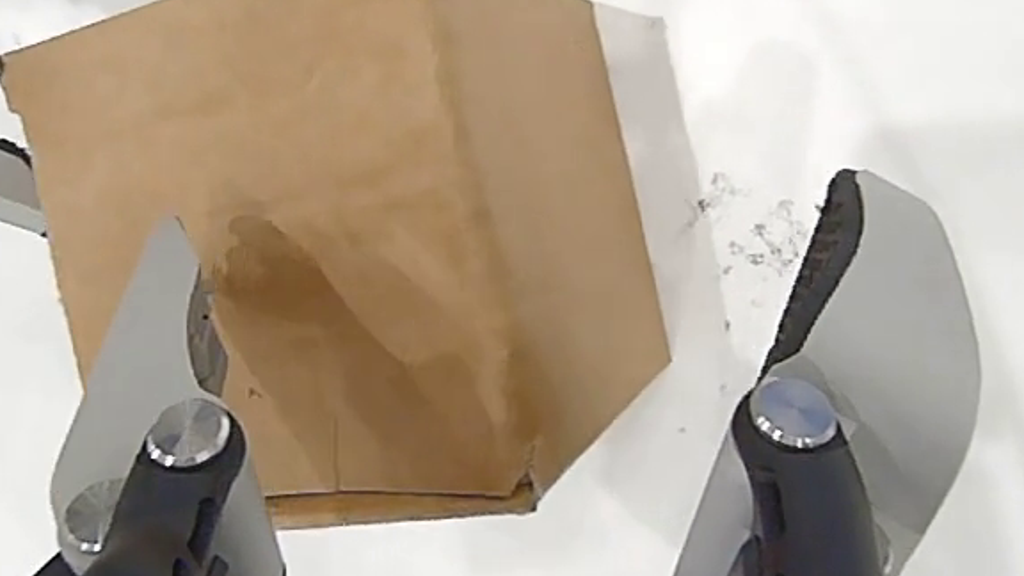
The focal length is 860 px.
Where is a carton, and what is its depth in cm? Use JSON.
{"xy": [379, 185], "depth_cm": 12.0}
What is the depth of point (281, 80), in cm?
12.4
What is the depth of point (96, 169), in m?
0.139
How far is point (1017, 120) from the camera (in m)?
0.152
